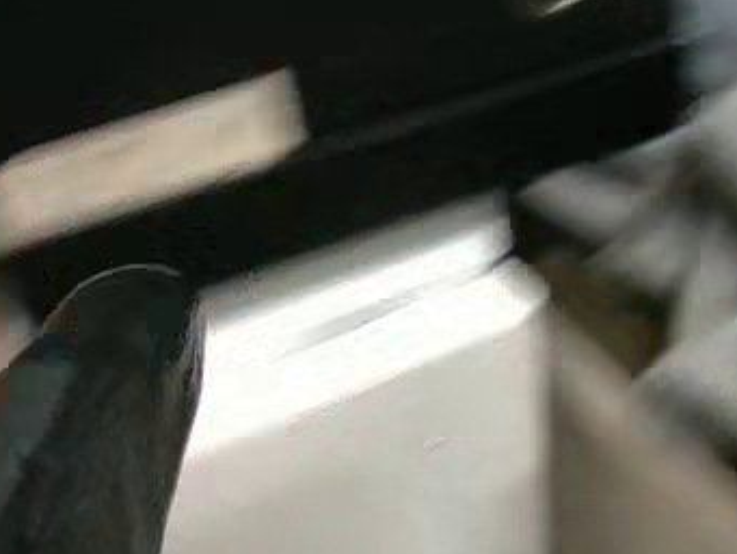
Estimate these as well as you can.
### i need the depth for the surface at (379, 219)
Use mm.
241 millimetres

### What's the 3D distance the surface at (379, 219) to the surface at (491, 87)? Use mm.
47 millimetres

### Can you tell if the surface at (238, 405) is more than 510 millimetres away from the camera?
Nope

### The surface at (275, 262) and the surface at (437, 516): which one is nearer to the camera?
The surface at (275, 262)

### Find the distance between the surface at (491, 87) and the camera. Use mm.
233 millimetres

### Distance, the surface at (318, 401) to the surface at (275, 262)? Use mm.
41 millimetres

### Quick one: depth of the surface at (288, 429)? Use mm.
243 millimetres

